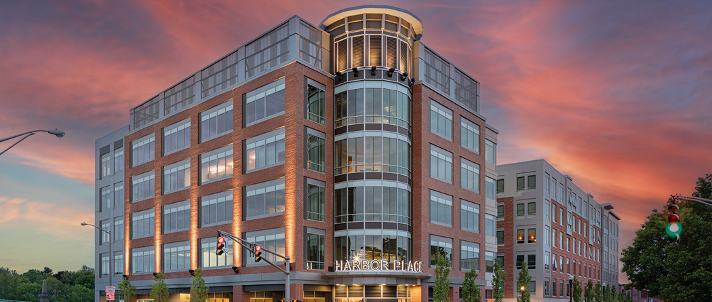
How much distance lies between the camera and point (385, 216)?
51.1 meters

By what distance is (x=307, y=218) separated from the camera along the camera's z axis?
50094mm

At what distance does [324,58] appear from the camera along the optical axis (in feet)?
178

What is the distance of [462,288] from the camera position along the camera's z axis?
54.6 metres

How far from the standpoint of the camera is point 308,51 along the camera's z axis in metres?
52.8

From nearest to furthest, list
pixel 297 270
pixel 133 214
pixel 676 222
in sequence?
1. pixel 676 222
2. pixel 297 270
3. pixel 133 214

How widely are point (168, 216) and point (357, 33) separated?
89.1 feet

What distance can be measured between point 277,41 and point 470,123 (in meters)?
21.8

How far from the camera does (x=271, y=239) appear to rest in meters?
50.8

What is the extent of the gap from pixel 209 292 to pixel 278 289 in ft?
31.3

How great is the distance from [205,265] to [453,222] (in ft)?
75.1

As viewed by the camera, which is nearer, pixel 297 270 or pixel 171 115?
pixel 297 270

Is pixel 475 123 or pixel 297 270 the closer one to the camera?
pixel 297 270

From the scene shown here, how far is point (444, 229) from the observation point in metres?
56.9

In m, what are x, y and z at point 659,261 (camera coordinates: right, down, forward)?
(34.85, 12.69, 73.75)

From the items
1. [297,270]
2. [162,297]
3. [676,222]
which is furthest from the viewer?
[162,297]

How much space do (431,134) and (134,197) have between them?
114 ft

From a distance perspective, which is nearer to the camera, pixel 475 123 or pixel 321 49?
pixel 321 49

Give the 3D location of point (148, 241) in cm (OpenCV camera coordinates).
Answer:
(-2162, 941, 6700)

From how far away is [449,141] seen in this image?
59219mm

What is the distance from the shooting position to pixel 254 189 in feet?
174

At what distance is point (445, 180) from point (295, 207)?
51.0ft

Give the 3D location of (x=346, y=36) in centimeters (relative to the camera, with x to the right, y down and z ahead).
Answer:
(-76, -949, 5350)
